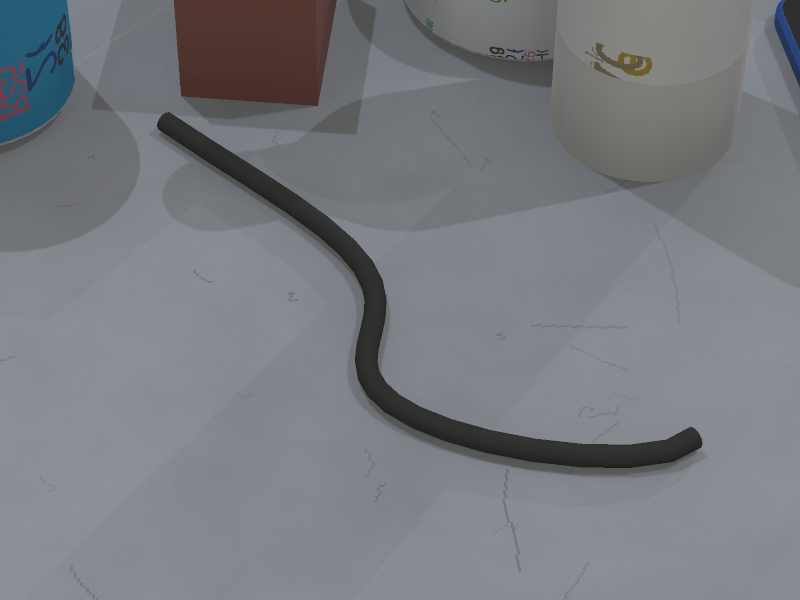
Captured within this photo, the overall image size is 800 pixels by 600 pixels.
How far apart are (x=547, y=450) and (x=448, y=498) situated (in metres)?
0.031

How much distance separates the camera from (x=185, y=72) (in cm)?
75.4

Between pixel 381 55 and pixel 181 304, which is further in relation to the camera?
pixel 381 55

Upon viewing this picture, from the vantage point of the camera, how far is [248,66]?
750mm

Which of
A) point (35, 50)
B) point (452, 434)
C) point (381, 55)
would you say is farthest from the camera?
point (381, 55)

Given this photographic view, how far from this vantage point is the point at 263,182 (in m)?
0.725

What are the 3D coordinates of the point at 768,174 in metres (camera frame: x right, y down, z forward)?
(0.116, -0.039, 0.739)

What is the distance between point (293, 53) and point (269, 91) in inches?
0.73

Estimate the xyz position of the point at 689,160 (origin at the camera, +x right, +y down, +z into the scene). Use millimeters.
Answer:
(90, -43, 733)

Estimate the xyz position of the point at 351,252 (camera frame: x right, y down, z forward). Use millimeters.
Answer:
(-15, -14, 704)

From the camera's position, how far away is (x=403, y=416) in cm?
66.2

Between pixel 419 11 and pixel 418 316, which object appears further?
pixel 419 11

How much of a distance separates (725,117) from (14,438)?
0.789ft

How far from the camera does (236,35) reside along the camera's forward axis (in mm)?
741

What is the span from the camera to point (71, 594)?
624 mm

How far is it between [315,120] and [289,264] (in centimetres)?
6.5

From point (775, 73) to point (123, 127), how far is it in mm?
214

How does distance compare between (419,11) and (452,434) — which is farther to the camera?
(419,11)

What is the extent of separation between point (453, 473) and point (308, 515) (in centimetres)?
4.3

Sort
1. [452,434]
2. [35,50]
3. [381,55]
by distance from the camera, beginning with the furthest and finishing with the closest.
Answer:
1. [381,55]
2. [35,50]
3. [452,434]

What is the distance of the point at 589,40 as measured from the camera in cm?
70.6

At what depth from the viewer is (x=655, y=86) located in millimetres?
708

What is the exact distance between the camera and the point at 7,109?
0.730 m
